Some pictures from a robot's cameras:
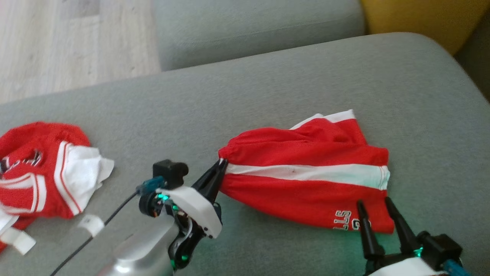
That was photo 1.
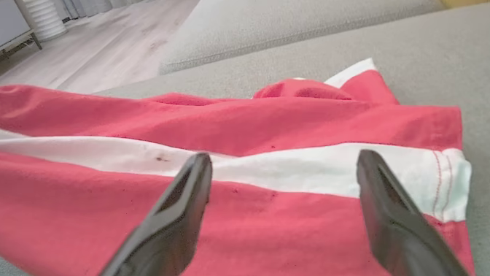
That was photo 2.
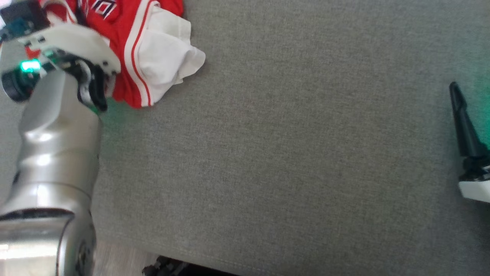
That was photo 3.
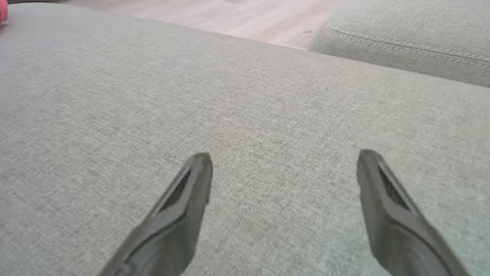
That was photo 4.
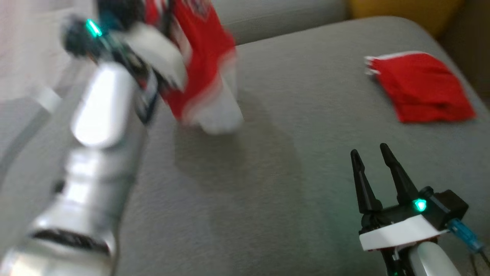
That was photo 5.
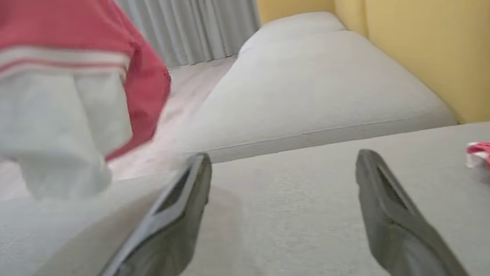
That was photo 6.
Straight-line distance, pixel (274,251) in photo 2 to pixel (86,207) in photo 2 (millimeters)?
104 mm
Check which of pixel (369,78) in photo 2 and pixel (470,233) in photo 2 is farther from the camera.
pixel (369,78) in photo 2
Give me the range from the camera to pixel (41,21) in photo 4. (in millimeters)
385 mm
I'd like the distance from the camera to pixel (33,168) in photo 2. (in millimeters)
207 mm
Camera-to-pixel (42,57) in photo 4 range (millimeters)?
288 mm
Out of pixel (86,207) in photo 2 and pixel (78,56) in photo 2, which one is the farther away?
pixel (78,56) in photo 2
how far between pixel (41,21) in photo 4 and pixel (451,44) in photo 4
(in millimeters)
429 mm
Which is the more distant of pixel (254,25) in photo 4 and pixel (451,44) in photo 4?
pixel (254,25) in photo 4
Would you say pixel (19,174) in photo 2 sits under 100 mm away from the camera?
no
